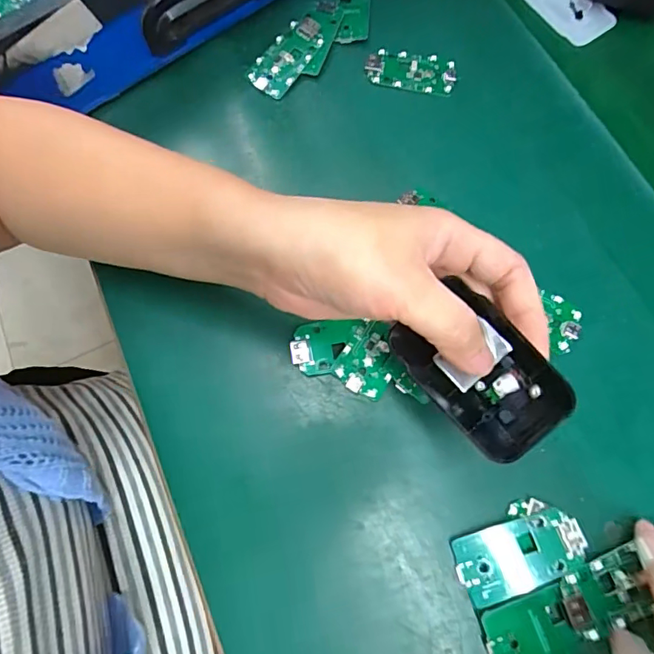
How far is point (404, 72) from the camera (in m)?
0.344
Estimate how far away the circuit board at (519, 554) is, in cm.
24.4
